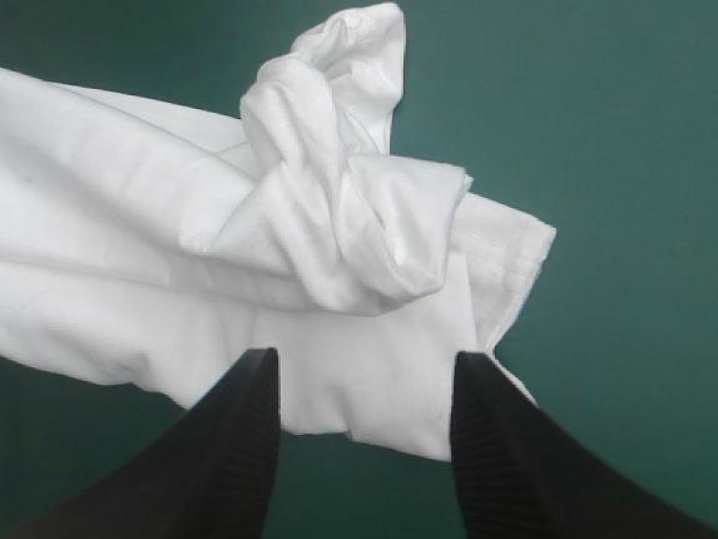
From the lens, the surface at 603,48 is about 25.2 cm away.
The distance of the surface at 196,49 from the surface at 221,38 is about 1.2 cm.
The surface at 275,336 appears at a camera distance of 25.4 cm.
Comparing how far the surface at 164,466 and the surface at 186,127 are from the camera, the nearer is the surface at 164,466.
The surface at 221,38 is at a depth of 25.9 cm.
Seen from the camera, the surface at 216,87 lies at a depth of 26.1 cm.
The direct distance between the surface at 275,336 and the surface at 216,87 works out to 10.9 cm.
